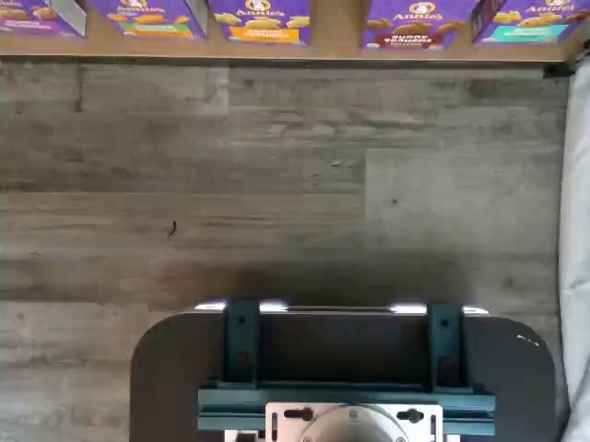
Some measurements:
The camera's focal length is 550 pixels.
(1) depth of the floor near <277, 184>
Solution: About 1001 millimetres.
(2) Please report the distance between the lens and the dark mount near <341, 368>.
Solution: 657 millimetres from the camera.
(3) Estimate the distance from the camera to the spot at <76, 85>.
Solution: The camera is 1005 millimetres from the spot at <76, 85>.
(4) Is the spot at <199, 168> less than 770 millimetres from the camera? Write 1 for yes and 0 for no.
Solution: 0
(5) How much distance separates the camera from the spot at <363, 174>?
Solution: I'd estimate 997 millimetres.
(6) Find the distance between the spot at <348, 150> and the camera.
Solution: Somewhere near 997 millimetres.
